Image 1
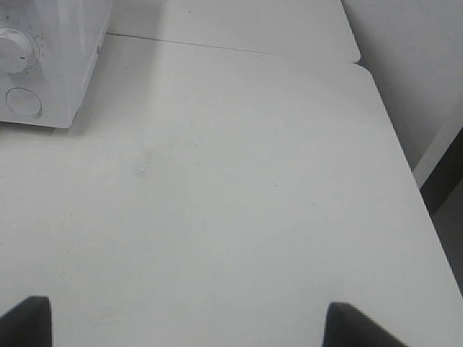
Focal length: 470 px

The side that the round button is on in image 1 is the left.
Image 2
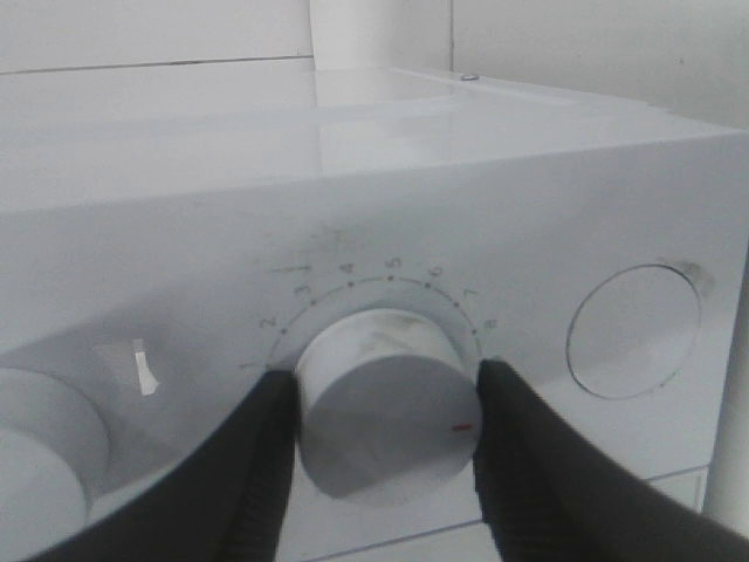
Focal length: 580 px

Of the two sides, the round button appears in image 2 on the right.
